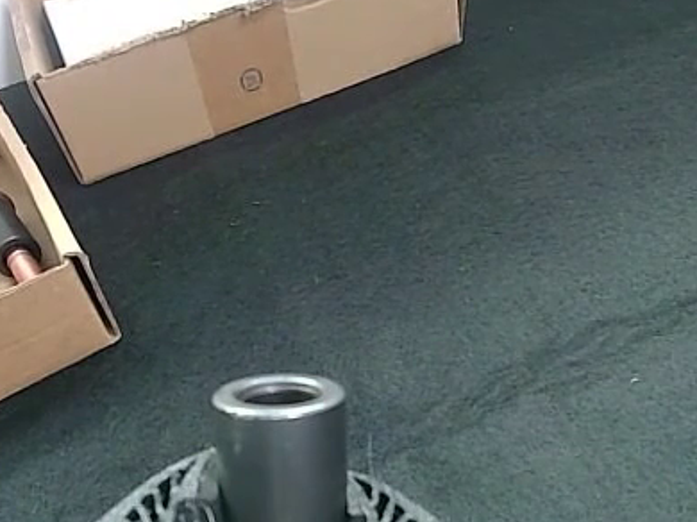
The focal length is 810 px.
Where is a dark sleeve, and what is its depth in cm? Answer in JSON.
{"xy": [283, 513], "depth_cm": 11.9}
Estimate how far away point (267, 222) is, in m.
0.328
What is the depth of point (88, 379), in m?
0.289
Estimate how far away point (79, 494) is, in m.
0.257
